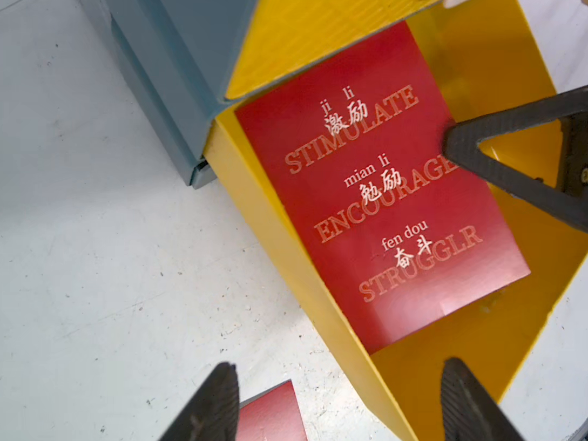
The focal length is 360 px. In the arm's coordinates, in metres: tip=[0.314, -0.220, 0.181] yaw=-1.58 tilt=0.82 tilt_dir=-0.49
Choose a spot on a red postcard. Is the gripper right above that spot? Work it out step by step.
Red postcard: at (398, 222)
Spot straight below the gripper: (220, 306)
Offset right in the picture ≈ 0.070 m
Offset up in the picture ≈ 0.046 m
Picture right, in the arm's axes = (cos(yaw), sin(yaw)) = (cos(-1.58), sin(-1.58)) = (-0.009, -1.000)
Picture up, in the arm's axes = (-sin(yaw), cos(yaw)) = (1.000, -0.009)
Move = offset right × picture right + offset up × picture up = 0.070 × (-0.009, -1.000) + 0.046 × (1.000, -0.009) = (0.045, -0.070) m
Goal = tip + move = (0.314, -0.220) + (0.045, -0.070) = (0.359, -0.290) m
Length of the move = √(0.045² + (-0.070)²) = 0.083 m
Lined up (within 0.02 m)? 0.083 ≥ 0.02, so no
